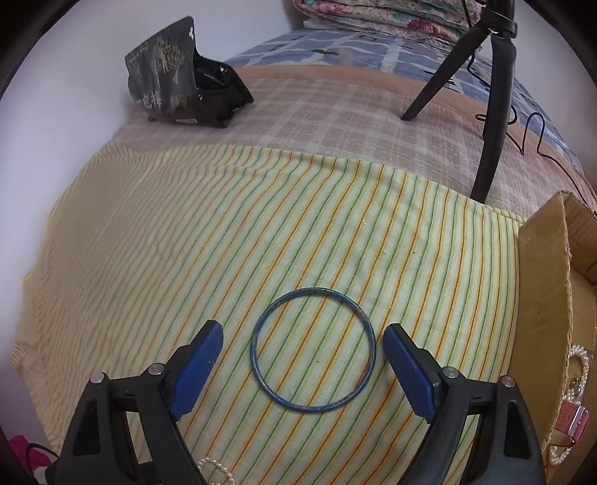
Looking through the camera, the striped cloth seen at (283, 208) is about 15.9 centimeters away.
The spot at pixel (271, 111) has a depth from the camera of 22.5 centimeters.
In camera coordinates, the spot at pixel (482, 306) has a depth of 11.1 centimeters.
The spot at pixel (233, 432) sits 10.2 centimeters from the camera.
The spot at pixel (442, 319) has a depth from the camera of 11.4 centimeters.
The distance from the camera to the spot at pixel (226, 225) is 16.0 centimeters.
